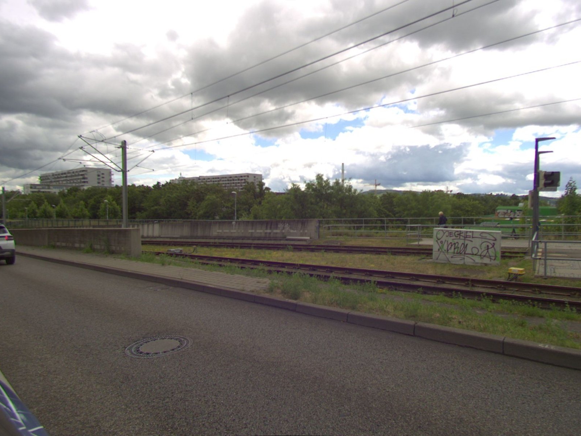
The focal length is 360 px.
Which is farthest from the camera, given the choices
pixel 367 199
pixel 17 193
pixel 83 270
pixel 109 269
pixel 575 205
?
pixel 17 193

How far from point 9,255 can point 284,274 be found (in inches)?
378

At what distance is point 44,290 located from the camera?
833 cm

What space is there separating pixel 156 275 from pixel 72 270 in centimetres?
492

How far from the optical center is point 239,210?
251ft

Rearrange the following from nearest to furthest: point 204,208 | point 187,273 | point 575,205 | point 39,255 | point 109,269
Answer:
point 187,273
point 109,269
point 39,255
point 575,205
point 204,208

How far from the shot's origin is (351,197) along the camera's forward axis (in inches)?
1253

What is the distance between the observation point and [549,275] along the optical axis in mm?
9553

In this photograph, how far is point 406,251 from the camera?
16.2m

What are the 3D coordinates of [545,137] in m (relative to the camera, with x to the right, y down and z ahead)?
(8.61, -2.62, 12.14)

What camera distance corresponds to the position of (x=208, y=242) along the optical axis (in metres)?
28.1

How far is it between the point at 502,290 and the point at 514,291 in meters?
0.26

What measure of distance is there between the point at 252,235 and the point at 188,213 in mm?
54829

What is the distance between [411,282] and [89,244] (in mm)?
13975

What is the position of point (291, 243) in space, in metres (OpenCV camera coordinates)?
(0.04, 1.57, 23.27)

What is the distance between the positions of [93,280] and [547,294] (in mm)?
11172

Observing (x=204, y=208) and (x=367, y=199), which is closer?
(x=367, y=199)

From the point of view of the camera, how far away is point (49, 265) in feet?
45.0

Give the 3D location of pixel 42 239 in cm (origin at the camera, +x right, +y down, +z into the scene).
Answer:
(-1447, 123, 2129)

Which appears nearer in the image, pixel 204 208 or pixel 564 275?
pixel 564 275

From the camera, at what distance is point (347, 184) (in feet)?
109

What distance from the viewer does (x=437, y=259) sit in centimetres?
1368
